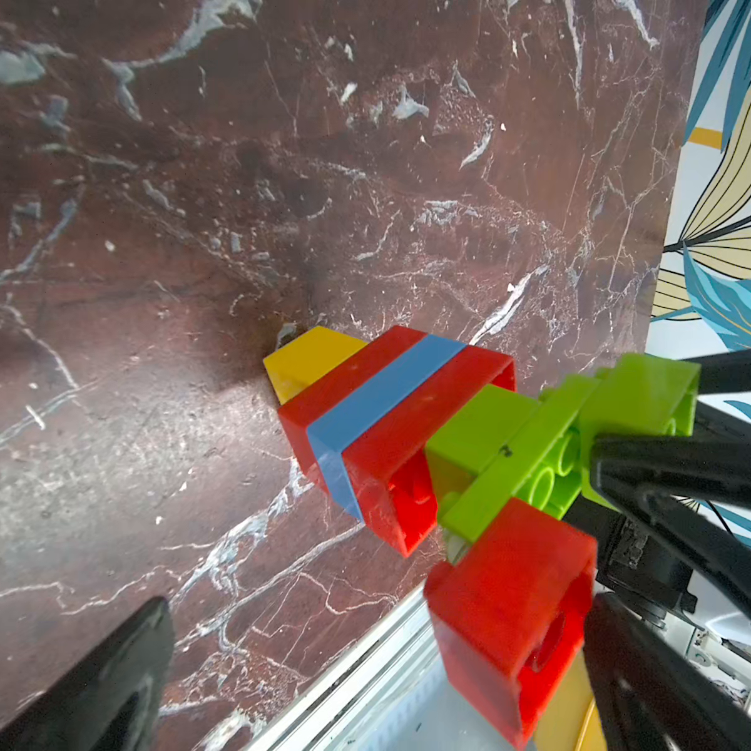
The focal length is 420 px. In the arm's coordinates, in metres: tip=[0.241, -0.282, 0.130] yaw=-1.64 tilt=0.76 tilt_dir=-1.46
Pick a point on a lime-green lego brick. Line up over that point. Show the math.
Lime-green lego brick: pixel (530, 460)
Where the gripper would land: (377, 612)
Offset right in the image: about 0.041 m
Offset up in the image: about 0.025 m
Image right, in the arm's axes = (cos(yaw), sin(yaw)) = (cos(-1.64), sin(-1.64)) = (-0.069, -0.998)
Image up, in the arm's axes = (-sin(yaw), cos(yaw)) = (0.998, -0.069)
Move = offset right * image right + offset up * image up = 0.041 * (-0.069, -0.998) + 0.025 * (0.998, -0.069) = (0.022, -0.043) m
New position = tip + move = (0.241, -0.282) + (0.022, -0.043) = (0.263, -0.325) m
Length of the move = sqrt(0.022^2 + (-0.043)^2) = 0.048 m
Lined up before the move (within 0.02 m)? 0.048 >= 0.02, so no
